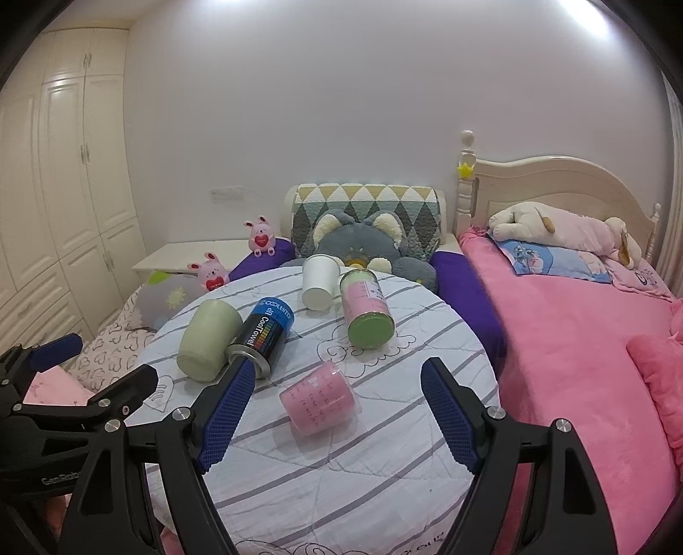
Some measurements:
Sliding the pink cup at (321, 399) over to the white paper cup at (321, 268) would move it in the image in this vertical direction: up.
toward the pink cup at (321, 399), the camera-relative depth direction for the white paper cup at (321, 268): closer
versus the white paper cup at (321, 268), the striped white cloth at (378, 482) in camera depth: closer
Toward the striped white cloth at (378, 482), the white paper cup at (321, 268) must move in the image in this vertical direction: down.
